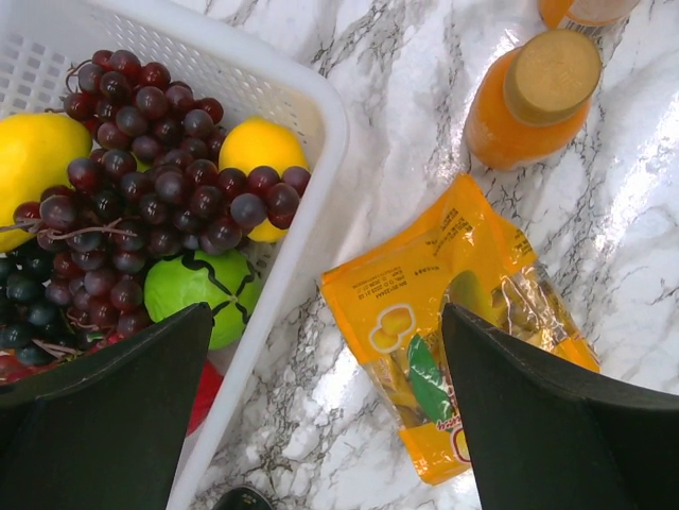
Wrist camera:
Is pixel x=358, y=204 in front of pixel x=272, y=111, as seen from the camera? Answer yes or no. no
How far from the camera would you say pixel x=291, y=202 is? Tell me briefly. It's about 24.6 centimetres away.
Of pixel x=550, y=248 and pixel x=249, y=226, which lies nearer to the camera? Tell me briefly. It's pixel x=249, y=226.
How far away does pixel x=19, y=34 sit from the point where this was shot? Tell me briefly. About 28.3 centimetres from the camera.
Find the depth of pixel x=85, y=62. Tell me briefly. Estimated at 31.3 centimetres.
Please determine how far apart pixel x=249, y=226 and pixel x=85, y=62 are. Tell me briefly. Somewhere around 20.3 centimetres.
